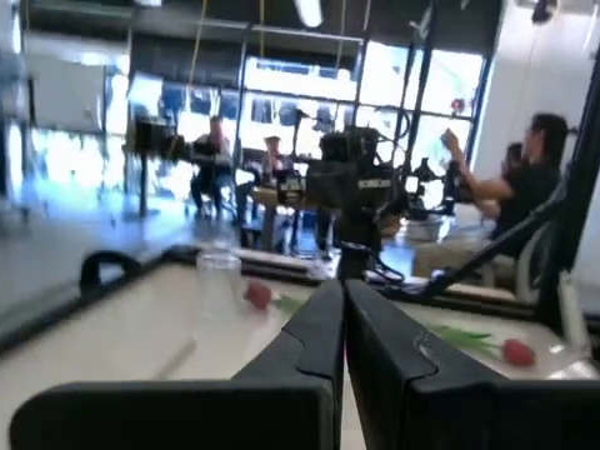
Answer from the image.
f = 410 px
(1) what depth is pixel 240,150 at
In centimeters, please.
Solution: 403.6 centimeters
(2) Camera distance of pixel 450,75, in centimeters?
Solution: 351.7 centimeters
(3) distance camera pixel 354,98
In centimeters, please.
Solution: 385.9 centimeters
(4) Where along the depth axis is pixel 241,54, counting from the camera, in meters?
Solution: 3.887 meters
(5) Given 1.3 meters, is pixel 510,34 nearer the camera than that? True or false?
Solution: false
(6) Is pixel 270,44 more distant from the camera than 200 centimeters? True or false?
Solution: true
